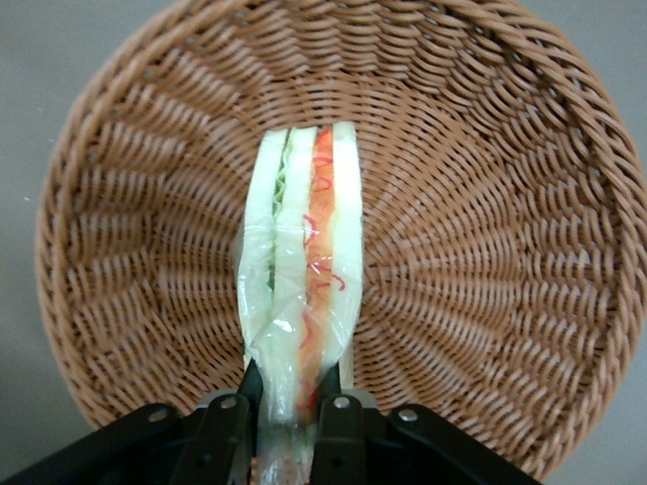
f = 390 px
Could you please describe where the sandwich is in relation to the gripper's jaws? The lower end of the sandwich's package is between the gripper's two black jaws.
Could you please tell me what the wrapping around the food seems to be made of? The wrapping seems to be made of clear plastic.
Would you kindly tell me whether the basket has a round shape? Yes, the basket has a round shape.
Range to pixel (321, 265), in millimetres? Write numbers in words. one hundred fifty millimetres
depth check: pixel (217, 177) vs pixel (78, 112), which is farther pixel (217, 177)
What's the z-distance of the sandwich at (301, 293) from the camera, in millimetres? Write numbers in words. one hundred forty-seven millimetres
